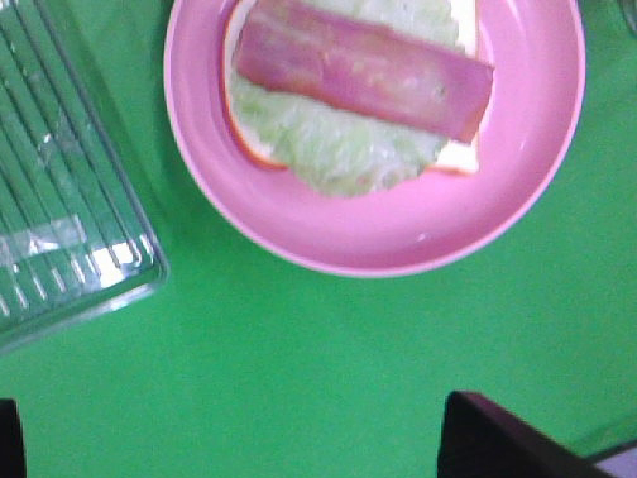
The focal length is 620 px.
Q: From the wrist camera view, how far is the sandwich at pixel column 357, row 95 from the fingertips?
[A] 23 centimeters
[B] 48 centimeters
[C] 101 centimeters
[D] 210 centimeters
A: [A]
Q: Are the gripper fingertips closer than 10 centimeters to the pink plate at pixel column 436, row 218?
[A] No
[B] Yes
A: [A]
